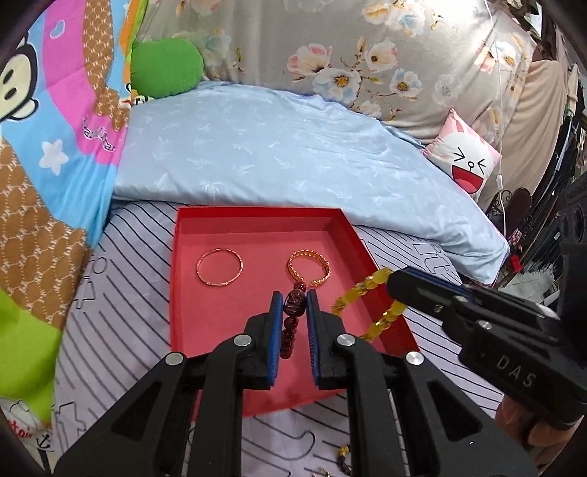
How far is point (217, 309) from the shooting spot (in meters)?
0.233

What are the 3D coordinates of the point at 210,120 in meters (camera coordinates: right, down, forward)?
(-0.215, -0.305, 0.499)

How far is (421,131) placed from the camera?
0.964 m

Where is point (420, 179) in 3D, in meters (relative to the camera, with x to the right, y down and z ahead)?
(0.416, -0.194, 0.640)

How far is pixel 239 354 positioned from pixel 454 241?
23.21 inches

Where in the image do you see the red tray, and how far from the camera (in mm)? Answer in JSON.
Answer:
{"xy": [257, 217], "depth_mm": 309}

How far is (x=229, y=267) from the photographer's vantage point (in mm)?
277

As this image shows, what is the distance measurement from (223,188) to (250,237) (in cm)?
8.5

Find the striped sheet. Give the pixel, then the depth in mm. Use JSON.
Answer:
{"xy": [110, 294], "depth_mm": 197}

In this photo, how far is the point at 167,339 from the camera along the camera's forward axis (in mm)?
192

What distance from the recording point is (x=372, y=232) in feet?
1.321

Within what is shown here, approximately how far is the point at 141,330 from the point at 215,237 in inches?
6.36

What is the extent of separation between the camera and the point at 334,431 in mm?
165

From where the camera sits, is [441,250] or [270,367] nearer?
[270,367]

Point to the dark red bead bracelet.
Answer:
(292, 323)

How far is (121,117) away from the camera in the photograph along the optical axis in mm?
353

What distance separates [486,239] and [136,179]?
0.912 meters

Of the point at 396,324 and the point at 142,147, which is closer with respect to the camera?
the point at 396,324

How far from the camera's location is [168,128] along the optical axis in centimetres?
42.2

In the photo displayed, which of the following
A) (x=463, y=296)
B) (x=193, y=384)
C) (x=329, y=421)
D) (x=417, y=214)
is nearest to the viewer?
(x=193, y=384)
